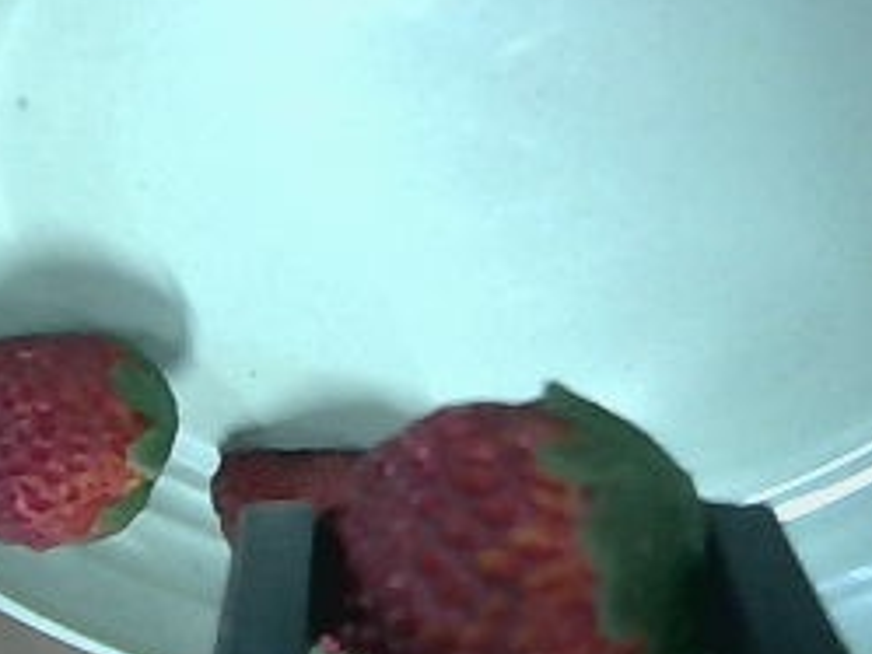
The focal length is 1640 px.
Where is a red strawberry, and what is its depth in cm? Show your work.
Location: (43, 424)
Edge pixels: (16, 339), (67, 542)
Size in the image = √((67 − 16)² + (542 − 339)²) = 209 px
Actual size ≈ 2.9 cm
Distance from the camera = focal length × actual size / size in the image = 1640 × 2.9 / 209 = 22.8 cm
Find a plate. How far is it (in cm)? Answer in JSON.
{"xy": [723, 5], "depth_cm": 19.1}
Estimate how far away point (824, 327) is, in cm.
22.9
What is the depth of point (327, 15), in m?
0.19
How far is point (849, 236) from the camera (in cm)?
21.6
